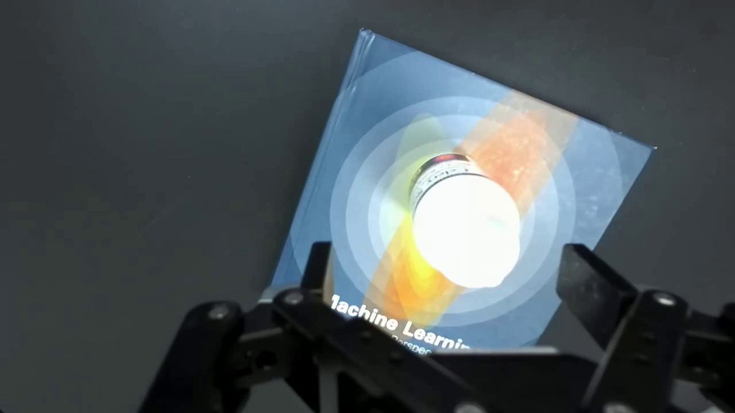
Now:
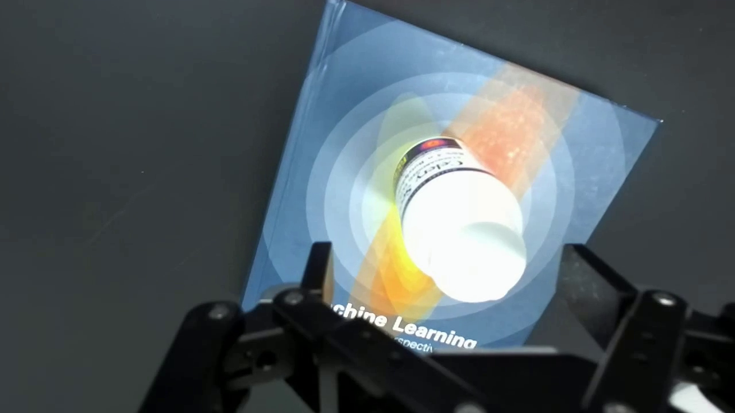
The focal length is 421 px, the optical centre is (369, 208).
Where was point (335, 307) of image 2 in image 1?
[347, 308]
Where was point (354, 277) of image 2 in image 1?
[370, 280]
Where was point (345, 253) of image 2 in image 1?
[362, 257]
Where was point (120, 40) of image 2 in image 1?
[183, 62]
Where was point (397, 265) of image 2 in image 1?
[409, 270]
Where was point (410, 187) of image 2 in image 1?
[421, 190]
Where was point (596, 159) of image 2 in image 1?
[595, 180]
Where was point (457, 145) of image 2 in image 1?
[466, 160]
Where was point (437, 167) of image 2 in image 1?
[446, 173]
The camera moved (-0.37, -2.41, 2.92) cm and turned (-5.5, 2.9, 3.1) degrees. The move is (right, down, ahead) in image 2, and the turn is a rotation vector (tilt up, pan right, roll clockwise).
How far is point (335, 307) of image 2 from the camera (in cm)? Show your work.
Same point in image 1: (347, 308)
Lens distortion: small
With the camera's turn undone = (347, 308) rotated by (5.5, -2.9, -3.1) degrees = (330, 268)
Shift in y = 268 - 307 = -39 px
Pixels from centre = 268 - 208 = 60 px
Depth = (focal length * move down - pixels from centre * move ahead) / shift = (421 * (-2.41) - 60 * 2.92) / (-39) = (-1014.61 - 175.2) / (-39) = -1189.81 / (-39) = 30.5 cm
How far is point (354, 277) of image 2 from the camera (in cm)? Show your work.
Same point in image 1: (370, 280)
Lens distortion: small
With the camera's turn undone = (370, 280) rotated by (5.5, -2.9, -3.1) degrees = (352, 239)
Shift in y = 239 - 277 = -38 px
Pixels from centre = 239 - 208 = 31 px
Depth = (focal length * move down - pixels from centre * move ahead) / shift = (421 * (-2.41) - 31 * 2.92) / (-38) = (-1014.61 - 90.52) / (-38) = -1105.13 / (-38) = 29.1 cm
